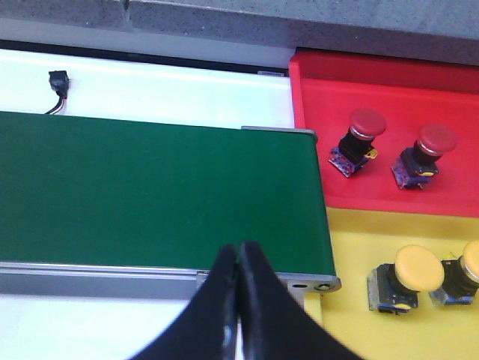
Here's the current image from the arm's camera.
Compared with the fingertips, the red button at pixel (x=368, y=121) sits off to the side by 5.2 inches right.
Lining my fingers up with the yellow tray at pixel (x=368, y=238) takes a sideways move of 5.2 inches right.
Straight-line range from the fingertips to the yellow button at pixel (x=420, y=271): 8.8 inches.
Counting only the direction the gripper points, the red button at pixel (x=368, y=121) is ahead of the jaw tips by 11.0 inches.
The gripper's remaining advance to be level with the yellow tray is 9.5 inches.
